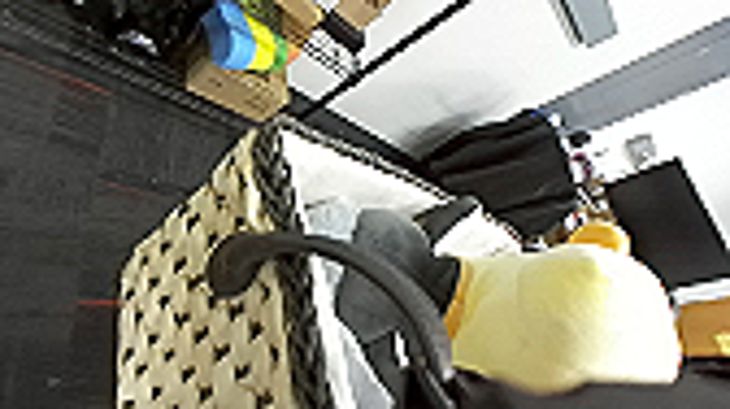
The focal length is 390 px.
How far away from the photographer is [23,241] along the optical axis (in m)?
0.905

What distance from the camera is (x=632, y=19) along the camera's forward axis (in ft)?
5.187

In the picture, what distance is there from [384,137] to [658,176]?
145.5 cm

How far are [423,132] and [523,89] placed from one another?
55.1cm

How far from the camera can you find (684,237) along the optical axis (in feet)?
6.160

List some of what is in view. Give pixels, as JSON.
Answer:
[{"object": "black loop handle", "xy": [328, 254]}]

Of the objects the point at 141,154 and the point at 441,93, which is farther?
the point at 441,93

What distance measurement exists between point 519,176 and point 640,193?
939 mm

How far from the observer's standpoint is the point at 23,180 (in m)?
0.946

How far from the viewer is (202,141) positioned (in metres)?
1.403

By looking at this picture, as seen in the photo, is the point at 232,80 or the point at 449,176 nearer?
the point at 232,80

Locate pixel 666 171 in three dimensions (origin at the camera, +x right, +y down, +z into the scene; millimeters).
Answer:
(1587, -225, 2001)

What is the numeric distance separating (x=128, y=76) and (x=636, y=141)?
277.1 centimetres

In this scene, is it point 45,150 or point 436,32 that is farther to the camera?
point 436,32

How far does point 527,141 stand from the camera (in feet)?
5.618

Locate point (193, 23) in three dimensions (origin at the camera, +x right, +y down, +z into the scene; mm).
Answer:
(-427, -490, 993)

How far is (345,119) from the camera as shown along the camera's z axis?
6.674 feet

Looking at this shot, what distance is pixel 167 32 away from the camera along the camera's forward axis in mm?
1016
